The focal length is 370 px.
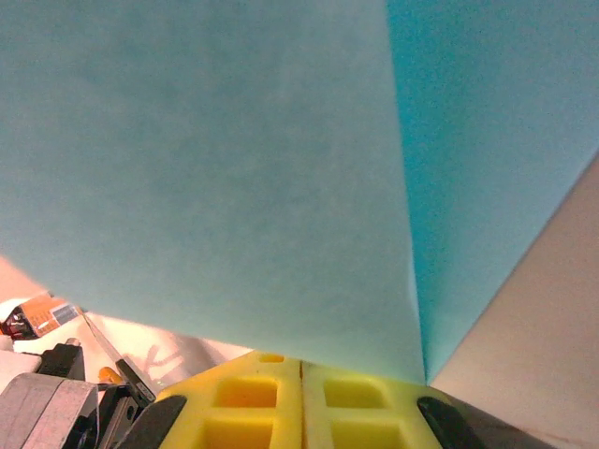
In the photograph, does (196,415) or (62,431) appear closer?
(196,415)

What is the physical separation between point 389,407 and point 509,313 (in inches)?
1.04

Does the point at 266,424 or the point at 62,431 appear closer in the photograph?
the point at 266,424

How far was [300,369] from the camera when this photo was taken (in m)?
0.073

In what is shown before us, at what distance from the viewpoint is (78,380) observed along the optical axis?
0.122m

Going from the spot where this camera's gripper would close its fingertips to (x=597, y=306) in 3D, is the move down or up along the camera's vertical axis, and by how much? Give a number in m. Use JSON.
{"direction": "up", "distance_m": 0.025}

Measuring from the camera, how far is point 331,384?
7.1 centimetres

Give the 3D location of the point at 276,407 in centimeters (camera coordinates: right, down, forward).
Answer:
(-0.4, 3.1, 6.1)

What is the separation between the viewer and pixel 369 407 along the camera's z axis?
0.237 feet

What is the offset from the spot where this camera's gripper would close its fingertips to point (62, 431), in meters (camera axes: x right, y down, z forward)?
(-0.068, 0.025, 0.009)

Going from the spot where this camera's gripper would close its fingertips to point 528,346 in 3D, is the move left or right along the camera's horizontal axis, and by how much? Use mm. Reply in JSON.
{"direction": "right", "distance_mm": 30}

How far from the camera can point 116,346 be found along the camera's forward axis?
492 mm

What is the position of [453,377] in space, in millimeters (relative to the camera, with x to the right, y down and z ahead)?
(27, 26, 63)

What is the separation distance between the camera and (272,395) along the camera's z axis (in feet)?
0.234

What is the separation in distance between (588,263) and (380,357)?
4.2 centimetres

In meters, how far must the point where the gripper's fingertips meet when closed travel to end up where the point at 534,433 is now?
0.052

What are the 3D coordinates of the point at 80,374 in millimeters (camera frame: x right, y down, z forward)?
(-74, 51, 125)

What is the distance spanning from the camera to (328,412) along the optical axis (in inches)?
2.33

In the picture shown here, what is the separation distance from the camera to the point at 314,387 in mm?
67

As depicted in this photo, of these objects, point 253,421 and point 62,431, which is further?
point 62,431

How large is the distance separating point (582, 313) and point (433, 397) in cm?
3.1

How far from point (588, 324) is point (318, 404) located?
40 mm

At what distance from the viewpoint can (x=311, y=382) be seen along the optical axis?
0.226ft

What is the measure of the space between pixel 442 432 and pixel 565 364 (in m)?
0.020
